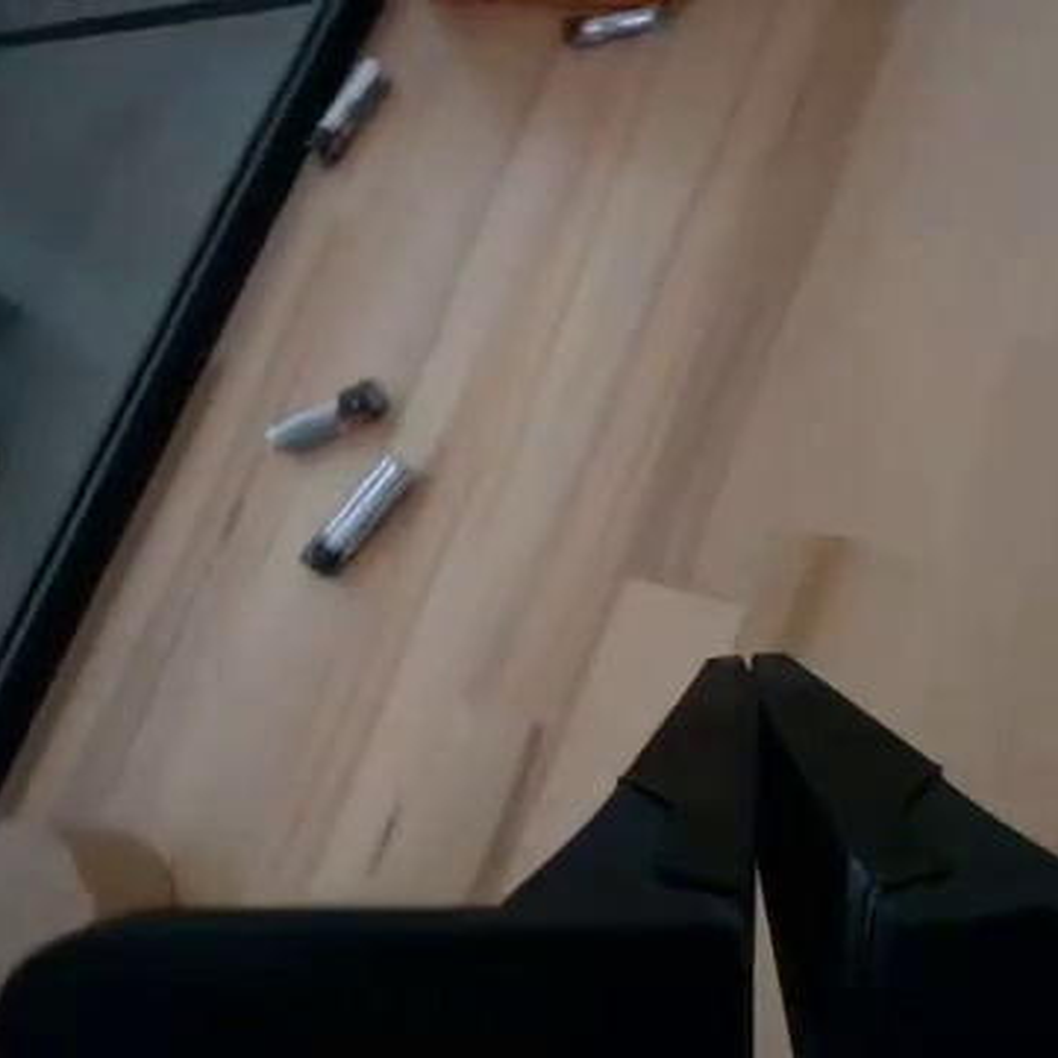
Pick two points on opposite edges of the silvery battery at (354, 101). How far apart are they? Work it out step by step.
Physical size ~ 4.8 cm
Endpoints: (318, 151), (381, 66)
Size in the image = sqrt((381 - 318)**2 + (151 - 66)**2) = 106 px
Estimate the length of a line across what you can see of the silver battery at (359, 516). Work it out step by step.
Physical size ~ 4.9 cm
Endpoints: (315, 569), (405, 463)
Size in the image = sqrt((405 - 315)**2 + (569 - 463)**2) = 139 px
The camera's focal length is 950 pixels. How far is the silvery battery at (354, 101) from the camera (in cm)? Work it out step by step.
Depth = focal length * physical size / size in the image = 950 * 4.8 / 106 = 43.0 cm
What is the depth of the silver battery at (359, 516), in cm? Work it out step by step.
Depth = focal length * physical size / size in the image = 950 * 4.9 / 139 = 33.5 cm
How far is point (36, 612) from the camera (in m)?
0.39
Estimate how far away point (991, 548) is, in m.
0.24
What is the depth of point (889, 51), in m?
0.31
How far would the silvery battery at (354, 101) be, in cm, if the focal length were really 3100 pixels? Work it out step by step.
Depth = focal length * physical size / size in the image = 3100 * 4.8 / 106 = 140.4 cm
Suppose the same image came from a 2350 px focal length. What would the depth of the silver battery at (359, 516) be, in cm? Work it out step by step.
Depth = focal length * physical size / size in the image = 2350 * 4.9 / 139 = 82.8 cm
